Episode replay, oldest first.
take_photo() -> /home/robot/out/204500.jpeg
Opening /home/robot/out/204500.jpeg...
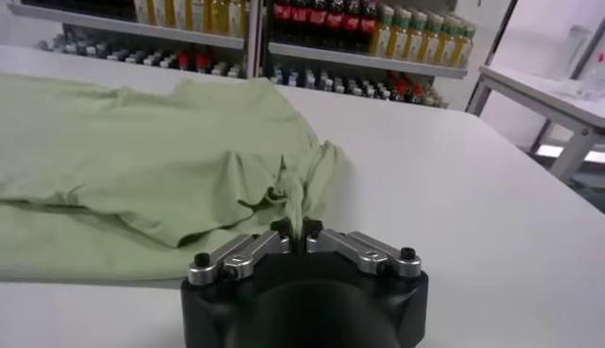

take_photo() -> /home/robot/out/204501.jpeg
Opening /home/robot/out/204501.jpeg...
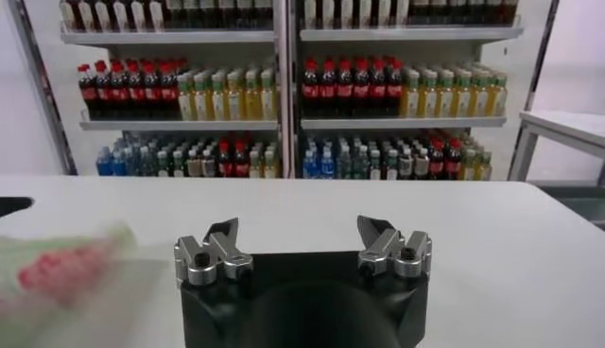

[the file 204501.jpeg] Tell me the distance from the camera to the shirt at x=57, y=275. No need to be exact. 355mm
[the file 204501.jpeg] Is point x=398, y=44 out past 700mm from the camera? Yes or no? yes
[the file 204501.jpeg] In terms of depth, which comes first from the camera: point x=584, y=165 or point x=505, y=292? point x=505, y=292
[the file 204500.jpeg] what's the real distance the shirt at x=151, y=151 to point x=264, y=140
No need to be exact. 124mm
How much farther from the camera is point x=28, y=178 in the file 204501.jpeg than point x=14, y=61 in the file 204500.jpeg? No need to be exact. 121mm
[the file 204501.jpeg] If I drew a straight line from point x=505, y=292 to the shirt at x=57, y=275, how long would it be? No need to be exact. 495mm
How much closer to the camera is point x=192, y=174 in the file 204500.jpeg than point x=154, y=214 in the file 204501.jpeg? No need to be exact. 197mm
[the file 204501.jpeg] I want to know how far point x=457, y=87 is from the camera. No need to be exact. 1316mm
